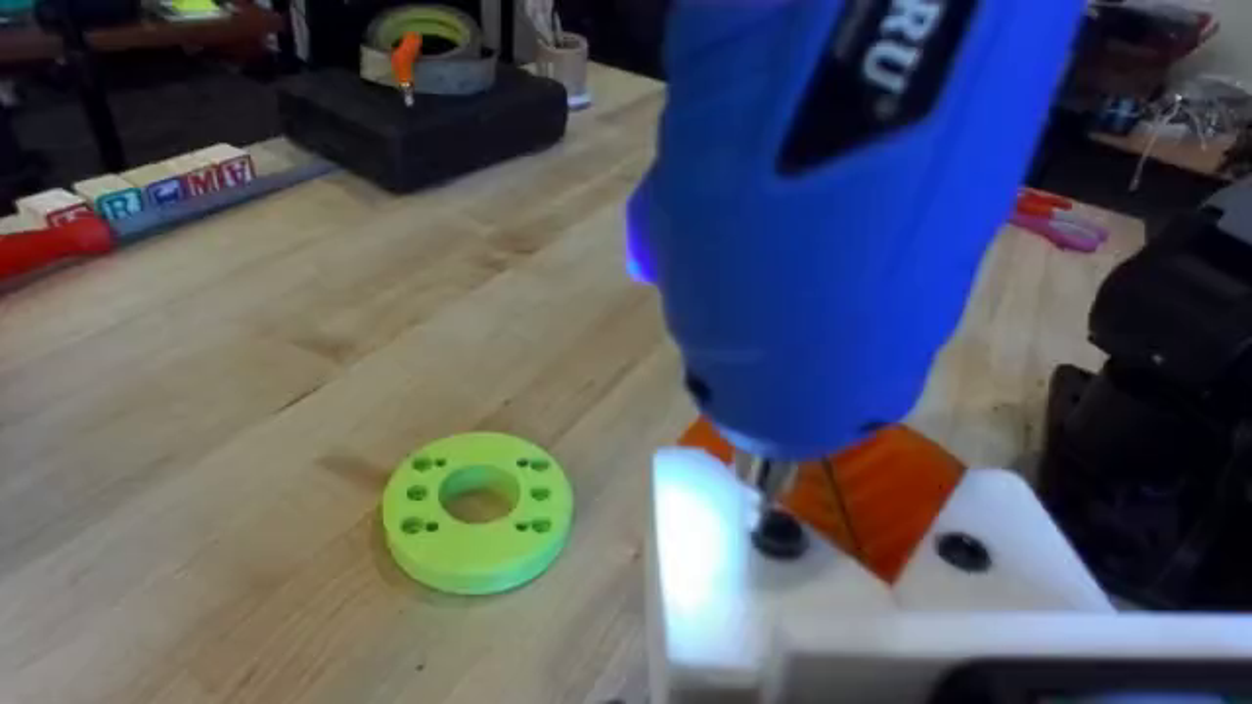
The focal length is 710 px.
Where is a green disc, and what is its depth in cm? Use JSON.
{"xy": [466, 558], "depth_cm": 31.1}
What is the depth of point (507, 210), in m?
0.62
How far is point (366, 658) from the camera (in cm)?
29.0
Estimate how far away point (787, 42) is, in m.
0.07
